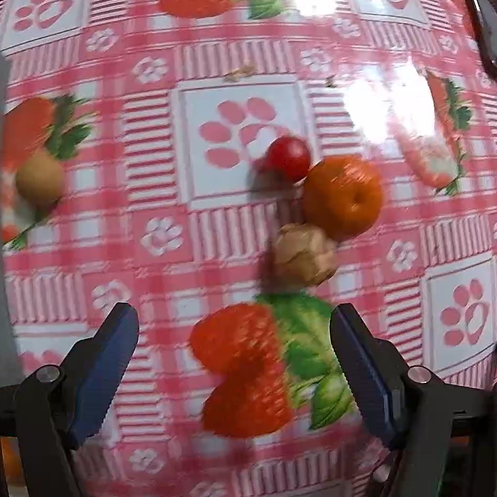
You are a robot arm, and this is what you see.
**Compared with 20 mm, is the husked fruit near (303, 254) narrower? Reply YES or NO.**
NO

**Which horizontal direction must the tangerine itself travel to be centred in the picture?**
left

